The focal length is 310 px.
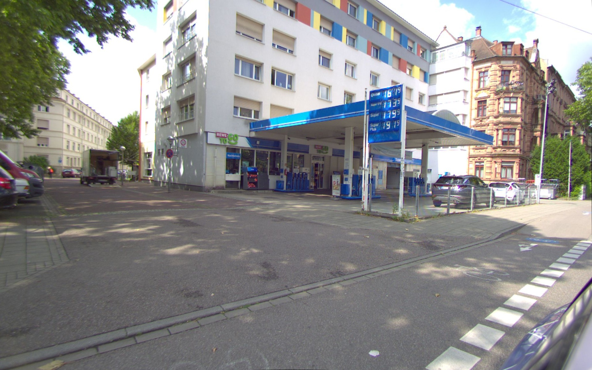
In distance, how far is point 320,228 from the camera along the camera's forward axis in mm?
8031

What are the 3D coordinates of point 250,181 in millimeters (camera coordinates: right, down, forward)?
(-3004, 17, 22150)

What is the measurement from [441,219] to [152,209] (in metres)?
9.84

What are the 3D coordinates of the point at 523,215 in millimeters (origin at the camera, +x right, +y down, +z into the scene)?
(9699, 1363, 12829)

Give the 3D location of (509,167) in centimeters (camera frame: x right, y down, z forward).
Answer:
(2506, -150, 3520)

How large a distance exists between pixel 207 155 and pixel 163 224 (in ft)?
42.5

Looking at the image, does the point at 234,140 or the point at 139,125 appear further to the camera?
the point at 139,125

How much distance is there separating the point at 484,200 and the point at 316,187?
15.0m

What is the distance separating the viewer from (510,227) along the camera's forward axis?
9851 mm

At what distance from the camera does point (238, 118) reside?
71.0 ft

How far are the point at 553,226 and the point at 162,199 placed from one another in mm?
16477

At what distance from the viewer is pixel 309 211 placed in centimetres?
1141

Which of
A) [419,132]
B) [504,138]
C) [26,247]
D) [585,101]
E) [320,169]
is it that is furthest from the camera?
[585,101]

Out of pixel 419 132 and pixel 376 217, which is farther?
pixel 419 132

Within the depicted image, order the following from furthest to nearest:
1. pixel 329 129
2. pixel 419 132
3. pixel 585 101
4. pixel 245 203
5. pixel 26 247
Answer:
pixel 585 101
pixel 419 132
pixel 329 129
pixel 245 203
pixel 26 247

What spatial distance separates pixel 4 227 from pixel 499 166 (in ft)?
136

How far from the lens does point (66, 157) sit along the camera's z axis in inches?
2368

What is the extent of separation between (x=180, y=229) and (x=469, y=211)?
11.3 meters

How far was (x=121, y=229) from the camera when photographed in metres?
7.16

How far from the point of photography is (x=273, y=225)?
27.3 ft

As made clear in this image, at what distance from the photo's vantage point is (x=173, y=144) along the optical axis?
80.2ft

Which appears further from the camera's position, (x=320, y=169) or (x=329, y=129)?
(x=320, y=169)

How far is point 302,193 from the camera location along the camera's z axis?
72.4 feet
